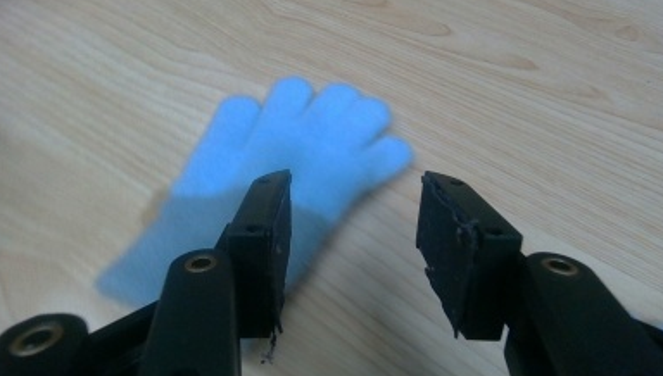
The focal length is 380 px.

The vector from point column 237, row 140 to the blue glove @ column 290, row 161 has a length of 2.7 cm.
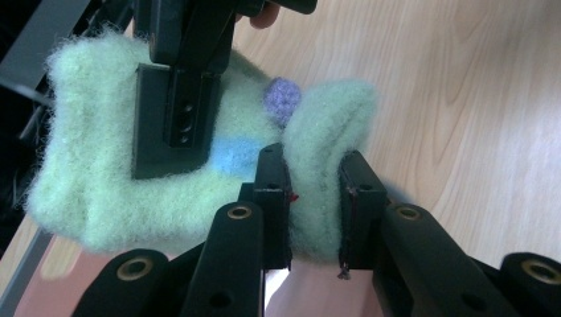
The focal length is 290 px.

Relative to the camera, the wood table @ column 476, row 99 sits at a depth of 21.1 cm.
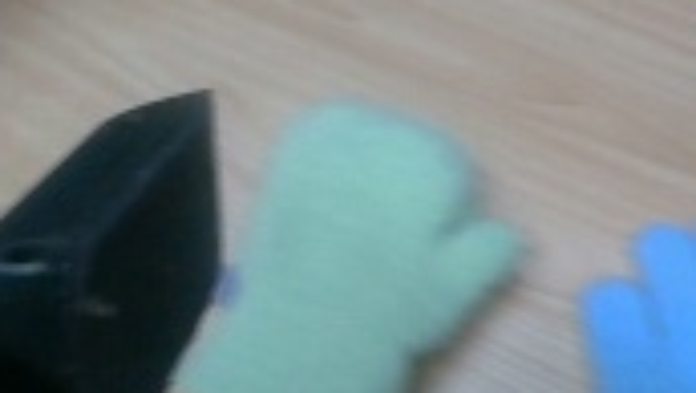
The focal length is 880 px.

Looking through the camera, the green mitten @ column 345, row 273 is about 26.2 cm away.
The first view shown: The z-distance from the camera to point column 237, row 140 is 16.4 cm.
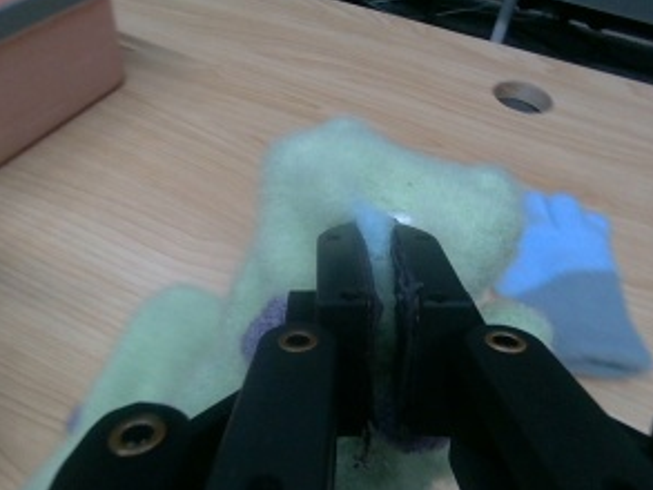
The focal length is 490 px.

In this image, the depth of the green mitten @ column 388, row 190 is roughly 9.4 cm.
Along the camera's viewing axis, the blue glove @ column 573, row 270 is 26.6 cm out.
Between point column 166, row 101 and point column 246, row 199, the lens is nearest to point column 246, row 199.
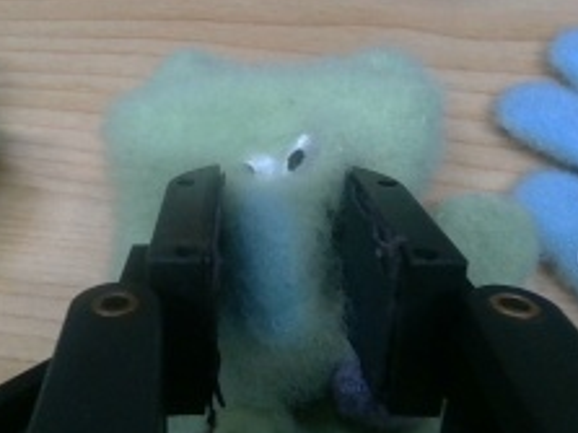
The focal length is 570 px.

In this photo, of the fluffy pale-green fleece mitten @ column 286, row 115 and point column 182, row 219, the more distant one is the fluffy pale-green fleece mitten @ column 286, row 115.
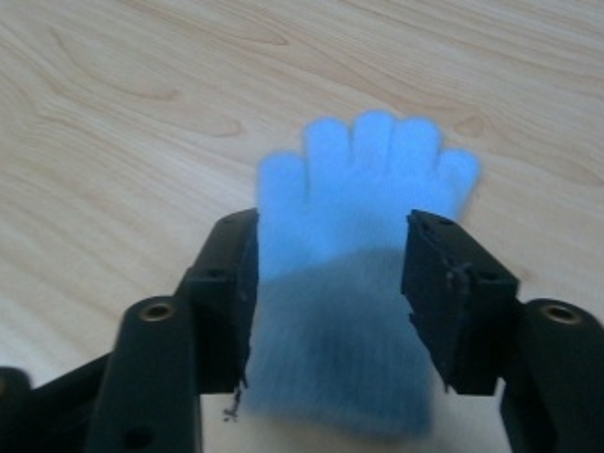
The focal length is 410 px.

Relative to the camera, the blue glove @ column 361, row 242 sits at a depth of 14.8 cm.
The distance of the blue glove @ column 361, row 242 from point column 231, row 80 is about 11.4 cm.
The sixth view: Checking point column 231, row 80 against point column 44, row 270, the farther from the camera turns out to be point column 231, row 80.
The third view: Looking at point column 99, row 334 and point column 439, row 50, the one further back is point column 439, row 50.
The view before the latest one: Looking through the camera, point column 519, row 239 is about 11.4 cm away.
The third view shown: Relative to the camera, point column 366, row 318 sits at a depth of 25.3 cm.
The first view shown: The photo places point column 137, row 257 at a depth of 12.4 cm.
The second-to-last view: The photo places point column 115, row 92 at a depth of 14.7 cm.
